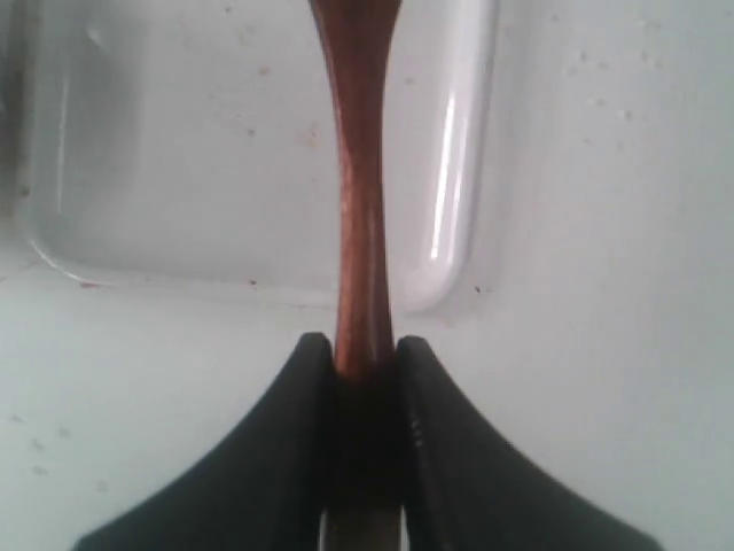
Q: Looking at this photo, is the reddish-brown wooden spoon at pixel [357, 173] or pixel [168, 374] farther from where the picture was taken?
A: Pixel [168, 374], by depth.
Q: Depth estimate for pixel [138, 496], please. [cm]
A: About 26.2 cm from the camera.
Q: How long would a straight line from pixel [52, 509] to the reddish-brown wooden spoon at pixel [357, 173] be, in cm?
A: roughly 24.7 cm
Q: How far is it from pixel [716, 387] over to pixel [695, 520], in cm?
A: Roughly 6.7 cm.
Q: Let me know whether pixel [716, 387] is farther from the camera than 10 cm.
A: yes
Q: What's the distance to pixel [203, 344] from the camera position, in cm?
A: Roughly 26.6 cm from the viewpoint.
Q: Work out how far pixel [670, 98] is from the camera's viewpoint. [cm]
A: I'd say 29.7 cm.
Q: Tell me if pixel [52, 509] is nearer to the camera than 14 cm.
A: no
